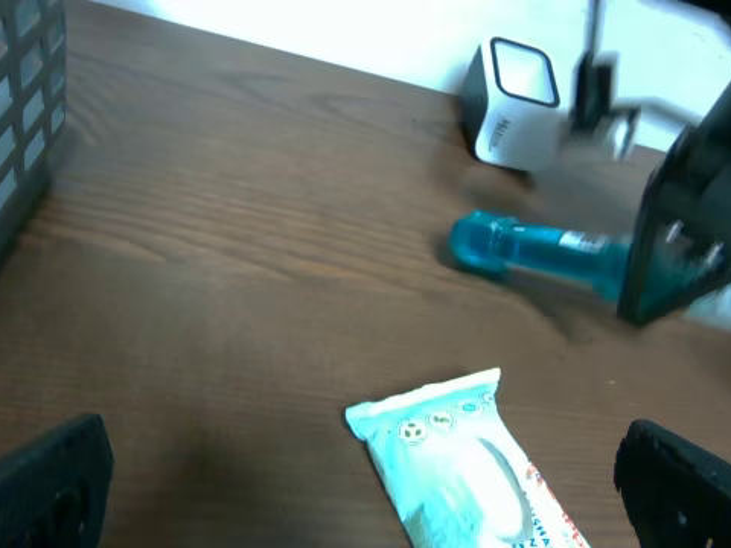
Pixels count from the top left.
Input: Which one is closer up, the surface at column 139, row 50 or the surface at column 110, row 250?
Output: surface at column 110, row 250
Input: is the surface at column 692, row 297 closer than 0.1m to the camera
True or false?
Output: False.
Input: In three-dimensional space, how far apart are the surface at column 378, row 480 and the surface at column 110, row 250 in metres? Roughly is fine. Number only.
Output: 0.19
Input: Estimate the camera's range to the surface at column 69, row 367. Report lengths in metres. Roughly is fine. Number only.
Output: 0.23
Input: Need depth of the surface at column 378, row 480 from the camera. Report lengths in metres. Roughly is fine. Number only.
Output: 0.23
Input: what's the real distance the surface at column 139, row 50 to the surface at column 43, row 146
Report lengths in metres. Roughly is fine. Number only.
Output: 0.23
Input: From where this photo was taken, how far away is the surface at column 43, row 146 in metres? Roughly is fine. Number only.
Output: 0.26
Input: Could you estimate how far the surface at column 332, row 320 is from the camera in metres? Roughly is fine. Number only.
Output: 0.29
